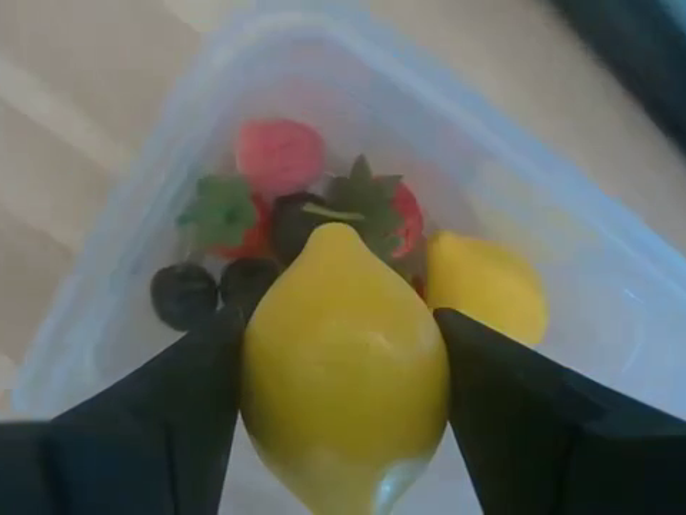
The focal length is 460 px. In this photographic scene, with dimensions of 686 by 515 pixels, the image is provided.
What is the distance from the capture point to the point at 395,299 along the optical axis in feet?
0.305

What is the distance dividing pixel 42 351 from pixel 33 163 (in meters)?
0.072

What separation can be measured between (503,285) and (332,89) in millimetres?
97

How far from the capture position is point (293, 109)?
0.176 metres

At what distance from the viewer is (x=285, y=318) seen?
0.090 meters

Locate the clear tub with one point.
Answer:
(116, 279)

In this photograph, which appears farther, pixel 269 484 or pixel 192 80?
pixel 269 484

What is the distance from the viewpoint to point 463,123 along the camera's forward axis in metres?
0.195

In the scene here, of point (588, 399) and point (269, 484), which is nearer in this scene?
point (588, 399)

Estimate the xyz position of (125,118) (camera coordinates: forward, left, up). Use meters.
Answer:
(0.161, 0.079, 0.051)

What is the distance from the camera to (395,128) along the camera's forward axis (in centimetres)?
18.8

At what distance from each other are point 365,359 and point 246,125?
0.118 meters

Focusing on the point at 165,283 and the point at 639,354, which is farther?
the point at 639,354

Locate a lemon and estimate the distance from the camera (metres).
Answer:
(343, 362), 0.084 metres

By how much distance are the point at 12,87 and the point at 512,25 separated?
0.190 m

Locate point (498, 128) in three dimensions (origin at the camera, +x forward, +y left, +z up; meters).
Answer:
(0.199, -0.064, 0.054)

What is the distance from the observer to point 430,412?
0.293ft

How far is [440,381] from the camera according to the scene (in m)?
0.091

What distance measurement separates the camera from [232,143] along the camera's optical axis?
173 mm
